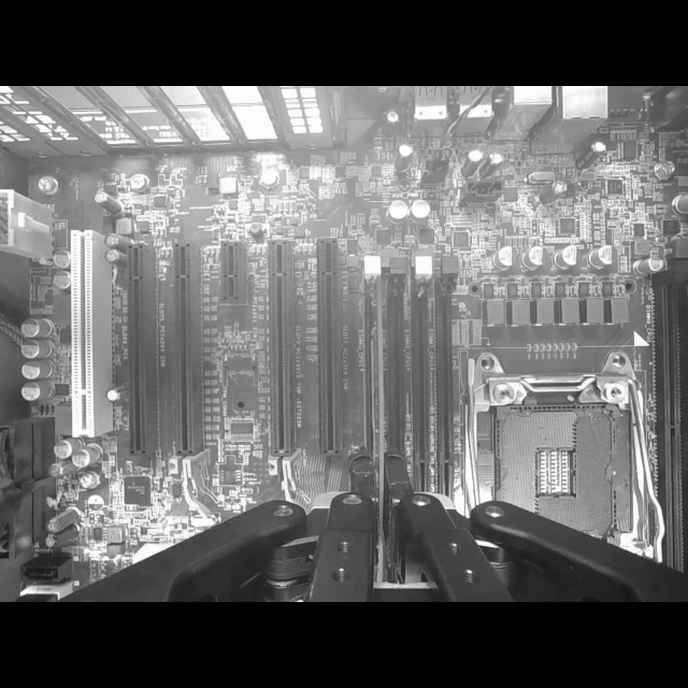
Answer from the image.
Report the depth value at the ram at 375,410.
180 mm

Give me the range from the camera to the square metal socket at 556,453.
179 mm

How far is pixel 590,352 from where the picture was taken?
180 mm

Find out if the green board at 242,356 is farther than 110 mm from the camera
Yep

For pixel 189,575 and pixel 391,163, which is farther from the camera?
Pixel 391,163

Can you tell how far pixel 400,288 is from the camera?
173 mm

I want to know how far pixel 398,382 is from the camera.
180 mm

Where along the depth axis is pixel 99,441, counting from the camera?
187 mm

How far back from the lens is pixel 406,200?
184 mm

